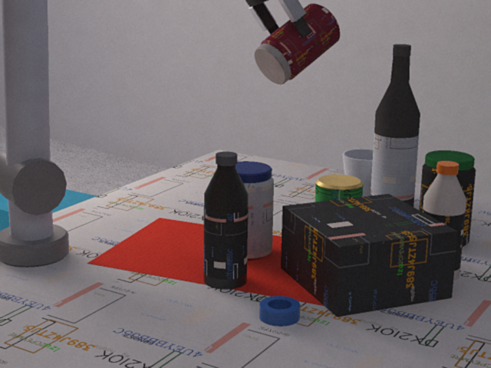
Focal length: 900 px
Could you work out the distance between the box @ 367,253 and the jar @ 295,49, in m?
0.47

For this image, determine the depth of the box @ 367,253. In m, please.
1.17

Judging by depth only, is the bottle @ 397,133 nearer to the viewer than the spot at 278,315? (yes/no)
no

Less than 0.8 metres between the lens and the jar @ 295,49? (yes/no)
no

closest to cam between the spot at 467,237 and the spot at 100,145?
spot at 467,237

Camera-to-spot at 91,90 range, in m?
5.08

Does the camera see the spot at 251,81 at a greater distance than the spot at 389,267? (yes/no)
yes

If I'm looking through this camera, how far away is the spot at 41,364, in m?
1.05

